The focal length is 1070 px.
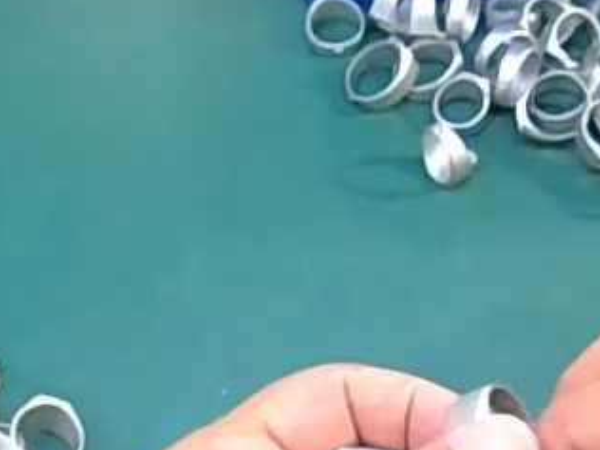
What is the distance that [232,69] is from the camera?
424mm

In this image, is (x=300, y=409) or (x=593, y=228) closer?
(x=300, y=409)

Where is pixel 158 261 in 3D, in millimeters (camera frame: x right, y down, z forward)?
(-49, 13, 369)

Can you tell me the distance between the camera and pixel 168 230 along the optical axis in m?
0.38

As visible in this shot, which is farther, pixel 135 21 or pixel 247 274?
pixel 135 21

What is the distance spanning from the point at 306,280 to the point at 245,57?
11.1cm

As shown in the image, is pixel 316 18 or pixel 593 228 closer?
pixel 593 228

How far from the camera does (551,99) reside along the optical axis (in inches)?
15.80

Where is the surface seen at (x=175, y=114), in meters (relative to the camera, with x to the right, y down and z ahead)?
(-0.047, -0.042, 0.410)

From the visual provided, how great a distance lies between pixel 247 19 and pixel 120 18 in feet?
0.18

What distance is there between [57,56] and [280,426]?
0.860ft

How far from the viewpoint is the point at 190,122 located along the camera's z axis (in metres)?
0.41

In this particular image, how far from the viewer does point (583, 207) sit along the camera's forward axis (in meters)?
0.37

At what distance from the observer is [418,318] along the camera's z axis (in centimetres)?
34.7

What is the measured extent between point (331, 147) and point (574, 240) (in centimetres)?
9.4

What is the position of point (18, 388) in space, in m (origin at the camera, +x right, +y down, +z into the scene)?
(-0.088, 0.051, 0.333)

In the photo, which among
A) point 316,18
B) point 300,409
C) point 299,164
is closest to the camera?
point 300,409

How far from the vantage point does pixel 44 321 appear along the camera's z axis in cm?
35.4

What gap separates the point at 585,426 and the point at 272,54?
0.26 meters

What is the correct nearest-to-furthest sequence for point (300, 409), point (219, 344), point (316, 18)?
1. point (300, 409)
2. point (219, 344)
3. point (316, 18)

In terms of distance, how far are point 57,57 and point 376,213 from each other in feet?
0.50

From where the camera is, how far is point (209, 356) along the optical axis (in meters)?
0.34

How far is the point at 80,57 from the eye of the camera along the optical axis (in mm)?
436
